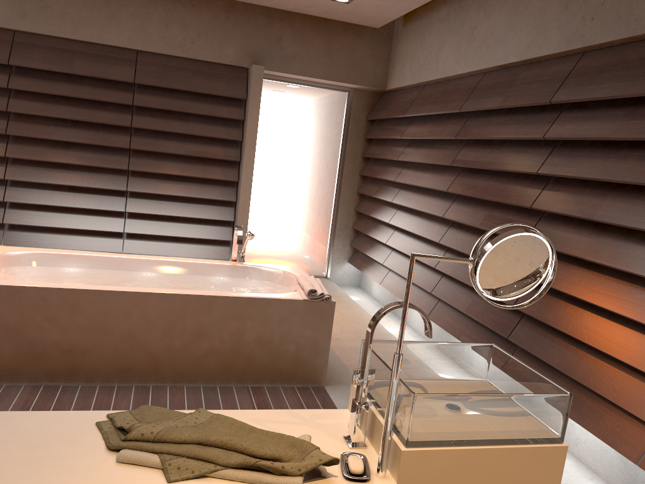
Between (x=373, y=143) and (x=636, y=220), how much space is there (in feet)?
11.7

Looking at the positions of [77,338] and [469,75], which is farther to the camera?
[469,75]

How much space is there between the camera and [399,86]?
17.0 ft

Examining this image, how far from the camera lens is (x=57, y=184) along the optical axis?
4.92 m

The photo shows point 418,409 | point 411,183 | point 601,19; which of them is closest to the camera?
point 418,409

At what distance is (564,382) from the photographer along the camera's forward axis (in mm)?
2814

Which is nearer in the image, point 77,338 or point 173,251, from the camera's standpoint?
point 77,338

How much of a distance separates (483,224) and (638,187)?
111cm

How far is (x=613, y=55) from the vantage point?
275 centimetres

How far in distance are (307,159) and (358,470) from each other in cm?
473

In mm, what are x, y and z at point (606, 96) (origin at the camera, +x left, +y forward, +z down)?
(-1322, 2598, -675)

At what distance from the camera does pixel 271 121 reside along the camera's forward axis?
5.57 metres

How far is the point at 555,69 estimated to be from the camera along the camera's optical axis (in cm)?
314

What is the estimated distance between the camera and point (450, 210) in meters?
4.00

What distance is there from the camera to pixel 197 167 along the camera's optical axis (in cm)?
516

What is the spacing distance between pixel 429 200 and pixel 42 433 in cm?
352

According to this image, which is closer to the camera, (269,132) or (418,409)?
(418,409)

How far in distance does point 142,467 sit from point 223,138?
4.36 metres

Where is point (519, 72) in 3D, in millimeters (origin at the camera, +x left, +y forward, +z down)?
(-1230, 3492, -1057)

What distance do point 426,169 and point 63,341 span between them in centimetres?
295

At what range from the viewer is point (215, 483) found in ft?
3.71

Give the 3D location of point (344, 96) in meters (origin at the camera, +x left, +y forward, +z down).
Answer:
(-0.22, 5.72, -1.49)

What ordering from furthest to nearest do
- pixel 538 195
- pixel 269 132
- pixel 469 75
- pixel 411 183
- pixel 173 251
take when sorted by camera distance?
pixel 269 132 → pixel 173 251 → pixel 411 183 → pixel 469 75 → pixel 538 195
